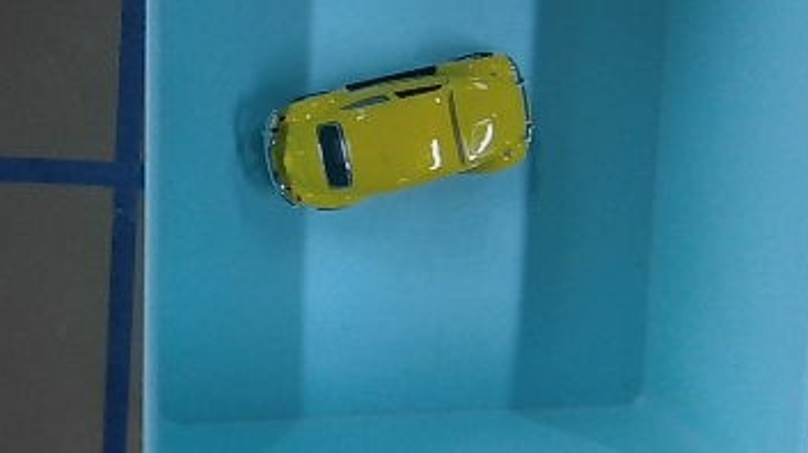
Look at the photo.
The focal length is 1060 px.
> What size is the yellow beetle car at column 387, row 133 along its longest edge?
10.5 cm end to end.
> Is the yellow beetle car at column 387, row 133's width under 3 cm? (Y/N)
N
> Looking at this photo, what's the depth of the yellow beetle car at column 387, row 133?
40.6 cm.
